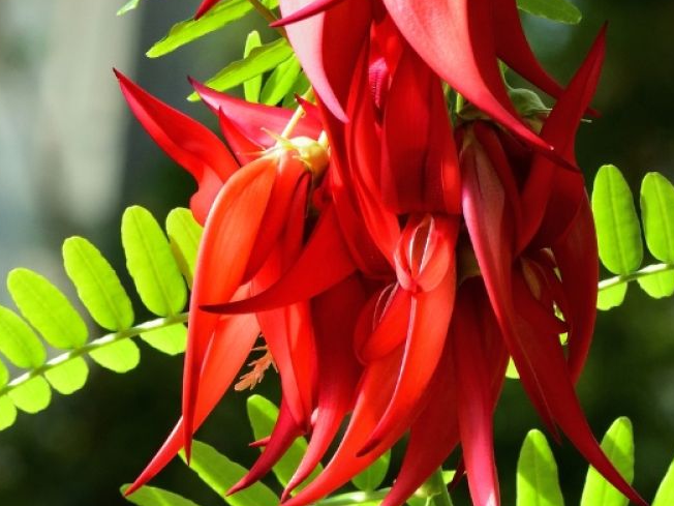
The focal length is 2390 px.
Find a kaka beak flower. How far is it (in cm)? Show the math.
Pixel: (244, 247)
Endpoints: (187, 448), (241, 101)
Size in the image = sqrt((241 - 187)^2 + (448 - 101)^2) = 351 px
Physical size: about 6.0 cm
Depth = focal length * physical size / size in the image = 2390 * 6.0 / 351 = 40.9 cm
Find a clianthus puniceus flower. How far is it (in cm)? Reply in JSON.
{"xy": [381, 144], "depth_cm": 38.9}
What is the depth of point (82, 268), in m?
0.512
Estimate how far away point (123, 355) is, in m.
0.520
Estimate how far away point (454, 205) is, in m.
0.392
